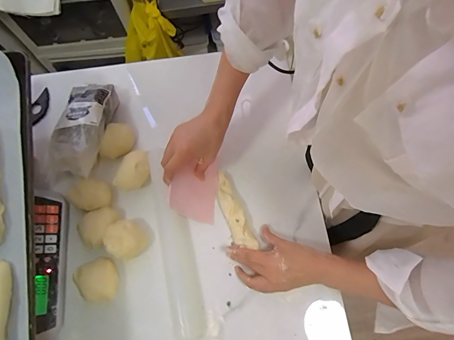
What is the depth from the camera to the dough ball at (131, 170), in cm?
55.7
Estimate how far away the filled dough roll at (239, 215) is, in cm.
53.6
